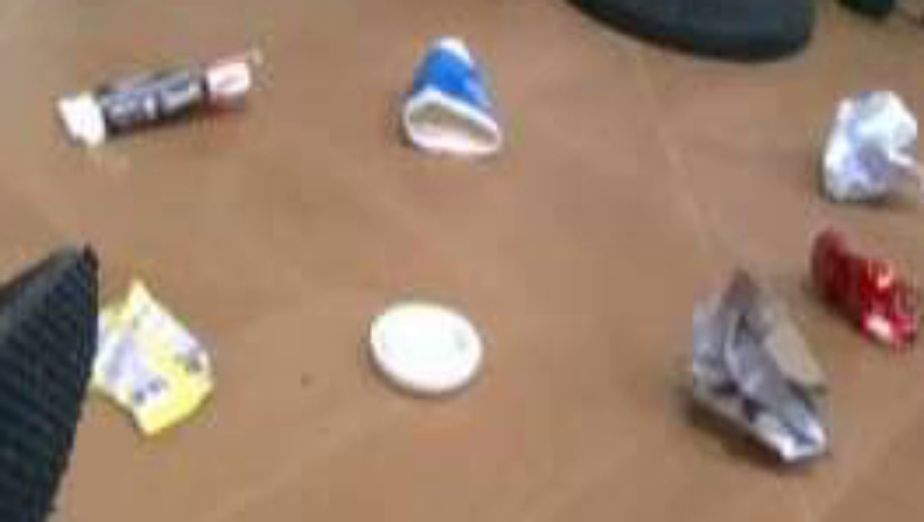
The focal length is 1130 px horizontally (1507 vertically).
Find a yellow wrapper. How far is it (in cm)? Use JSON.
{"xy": [155, 366], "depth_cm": 89.8}
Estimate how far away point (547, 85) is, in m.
1.443
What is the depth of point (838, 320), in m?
1.128
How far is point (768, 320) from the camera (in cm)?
92.7
